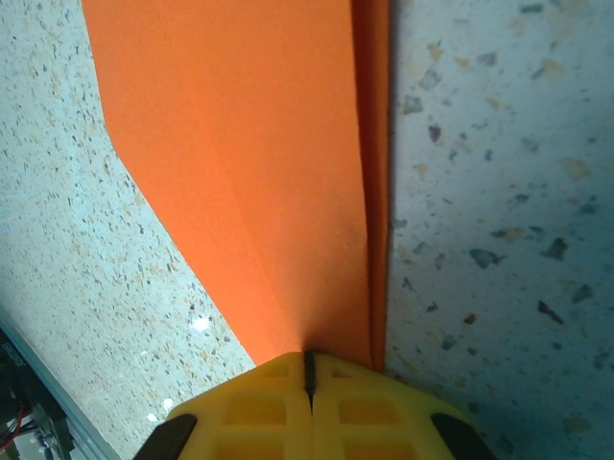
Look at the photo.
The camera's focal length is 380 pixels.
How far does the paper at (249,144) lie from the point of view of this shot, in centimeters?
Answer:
Around 8.0 centimeters.
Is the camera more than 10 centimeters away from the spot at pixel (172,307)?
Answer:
Yes.
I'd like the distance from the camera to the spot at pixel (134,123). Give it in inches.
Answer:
Around 4.3 inches.
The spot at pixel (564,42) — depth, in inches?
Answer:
Around 1.8 inches.
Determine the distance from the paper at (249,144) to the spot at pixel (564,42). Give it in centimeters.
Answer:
Around 5.6 centimeters.
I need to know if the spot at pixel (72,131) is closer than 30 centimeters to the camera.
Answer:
Yes.
